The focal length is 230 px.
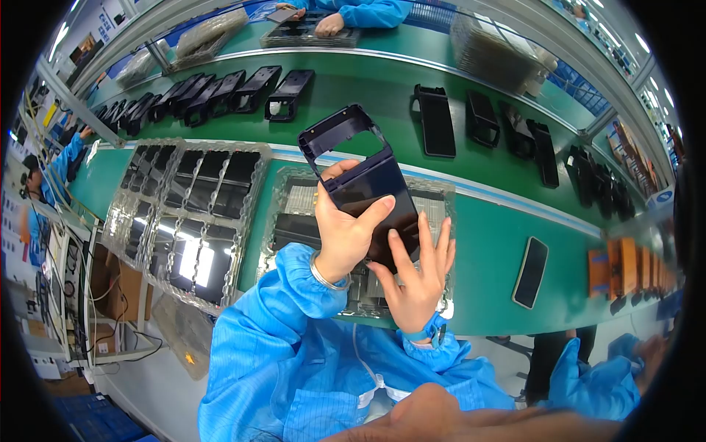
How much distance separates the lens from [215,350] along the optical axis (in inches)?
10.08

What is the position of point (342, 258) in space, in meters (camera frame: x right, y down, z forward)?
(-0.004, 0.043, 0.238)

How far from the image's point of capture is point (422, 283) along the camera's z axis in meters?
0.239

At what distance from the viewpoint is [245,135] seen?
1.730 ft

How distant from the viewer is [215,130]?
1.780 ft

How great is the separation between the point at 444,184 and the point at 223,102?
24.49 inches

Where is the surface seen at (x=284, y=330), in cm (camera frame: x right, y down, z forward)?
(-9.3, 16.8, 30.1)

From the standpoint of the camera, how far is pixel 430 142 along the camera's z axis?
0.472 meters

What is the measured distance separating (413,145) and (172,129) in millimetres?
768

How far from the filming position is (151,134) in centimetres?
56.5

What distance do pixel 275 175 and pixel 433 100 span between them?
1.401ft

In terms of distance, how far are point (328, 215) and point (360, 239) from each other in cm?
4.2

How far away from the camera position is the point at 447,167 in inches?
18.27

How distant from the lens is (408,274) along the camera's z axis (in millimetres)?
242

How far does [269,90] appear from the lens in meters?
0.558

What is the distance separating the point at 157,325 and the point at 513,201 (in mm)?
1344

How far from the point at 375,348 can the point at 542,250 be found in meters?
0.457

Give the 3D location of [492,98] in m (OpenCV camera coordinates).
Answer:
(0.480, -0.394, 0.550)
